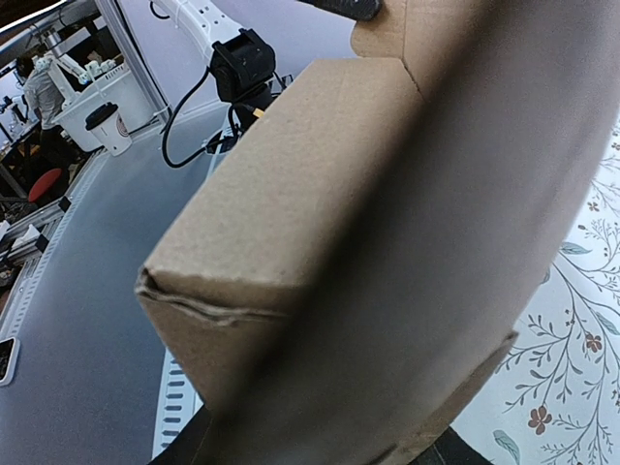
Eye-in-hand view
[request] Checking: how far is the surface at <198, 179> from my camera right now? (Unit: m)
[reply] 0.459m
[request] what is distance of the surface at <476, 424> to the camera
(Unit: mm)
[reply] 171mm
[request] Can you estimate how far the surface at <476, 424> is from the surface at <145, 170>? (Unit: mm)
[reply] 602mm
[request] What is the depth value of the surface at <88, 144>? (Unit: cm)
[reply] 72.3cm
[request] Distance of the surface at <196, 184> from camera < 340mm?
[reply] No
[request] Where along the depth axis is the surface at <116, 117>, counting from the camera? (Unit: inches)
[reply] 24.5in
